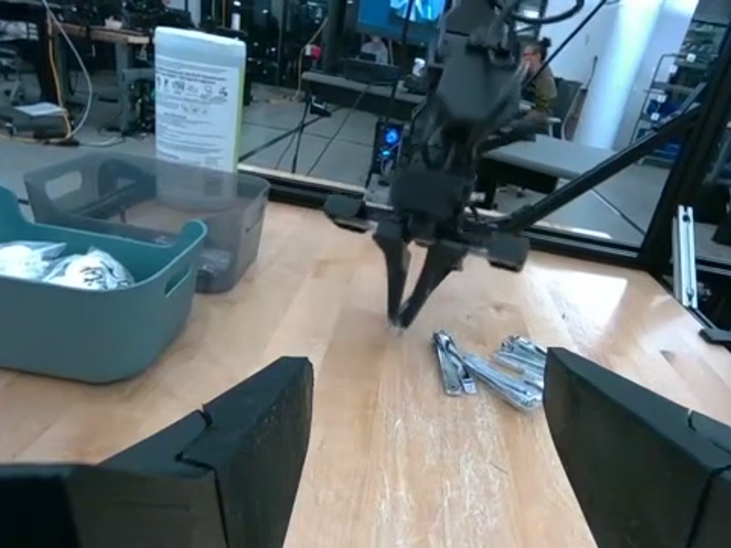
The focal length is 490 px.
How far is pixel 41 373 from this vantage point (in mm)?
325

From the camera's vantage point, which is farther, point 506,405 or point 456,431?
point 506,405

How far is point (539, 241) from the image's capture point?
2.361 ft

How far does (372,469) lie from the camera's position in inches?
11.73

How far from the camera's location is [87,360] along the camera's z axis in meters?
0.314

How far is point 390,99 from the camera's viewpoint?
1.219 metres

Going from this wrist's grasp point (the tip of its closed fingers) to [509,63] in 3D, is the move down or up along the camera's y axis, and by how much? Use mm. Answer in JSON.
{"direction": "up", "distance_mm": 175}

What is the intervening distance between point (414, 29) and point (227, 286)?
102.4 centimetres

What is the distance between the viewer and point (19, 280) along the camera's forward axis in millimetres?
282

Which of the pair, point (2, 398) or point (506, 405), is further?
point (506, 405)

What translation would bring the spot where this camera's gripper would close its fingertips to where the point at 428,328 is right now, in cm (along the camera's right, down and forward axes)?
(4.6, 3.1, 35.7)

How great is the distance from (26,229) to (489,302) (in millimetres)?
443

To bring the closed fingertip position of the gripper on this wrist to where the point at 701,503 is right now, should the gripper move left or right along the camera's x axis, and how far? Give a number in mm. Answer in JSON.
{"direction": "right", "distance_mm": 28}

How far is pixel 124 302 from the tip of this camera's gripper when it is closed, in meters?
0.246

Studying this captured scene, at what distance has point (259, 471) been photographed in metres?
0.072

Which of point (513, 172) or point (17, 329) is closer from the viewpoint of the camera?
point (17, 329)

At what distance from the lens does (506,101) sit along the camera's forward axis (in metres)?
0.360

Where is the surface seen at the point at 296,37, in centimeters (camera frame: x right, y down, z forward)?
(-59.7, -204.9, 429.8)

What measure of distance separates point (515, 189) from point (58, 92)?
13.158ft

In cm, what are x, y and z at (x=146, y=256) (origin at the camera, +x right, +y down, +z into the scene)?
(-18.1, -1.4, 41.4)

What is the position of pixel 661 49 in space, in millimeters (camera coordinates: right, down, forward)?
(2492, -1889, 4049)

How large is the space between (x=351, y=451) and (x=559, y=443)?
23.2 centimetres

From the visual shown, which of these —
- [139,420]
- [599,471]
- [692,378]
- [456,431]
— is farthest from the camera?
[692,378]

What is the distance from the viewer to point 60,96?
3.858 meters

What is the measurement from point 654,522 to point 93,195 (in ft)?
1.864

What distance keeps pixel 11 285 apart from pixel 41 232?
0.522 ft

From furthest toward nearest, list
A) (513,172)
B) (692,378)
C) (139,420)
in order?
1. (513,172)
2. (692,378)
3. (139,420)
